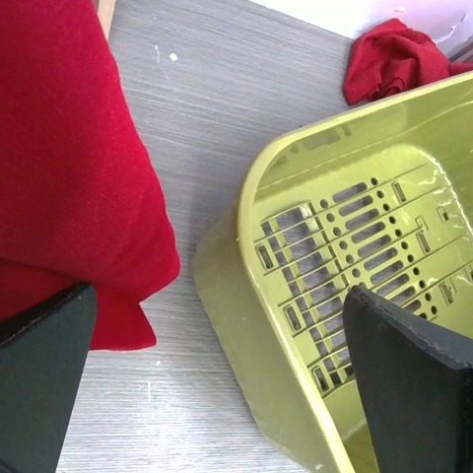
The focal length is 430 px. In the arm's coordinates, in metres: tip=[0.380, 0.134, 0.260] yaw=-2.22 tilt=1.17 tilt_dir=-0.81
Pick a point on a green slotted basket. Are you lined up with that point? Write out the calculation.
Green slotted basket: pixel (437, 199)
Spot straight below the gripper: (122, 333)
Error right in the image: about 0.358 m
Error up in the image: about 0.162 m
Image right, in the arm's axes = (cos(yaw), sin(yaw)) = (cos(-2.22), sin(-2.22)) = (-0.605, -0.797)
Image up, in the arm's axes = (-sin(yaw), cos(yaw)) = (0.797, -0.605)
Move = error right * image right + error up * image up = 0.358 * (-0.605, -0.797) + 0.162 * (0.797, -0.605) = (-0.087, -0.383) m
Target = tip + move = (0.380, 0.134) + (-0.087, -0.383) = (0.293, -0.249) m
Distance to move = sqrt((-0.087)^2 + (-0.383)^2) = 0.393 m
Lined up (within 0.02 m)? 0.393 >= 0.02, so no
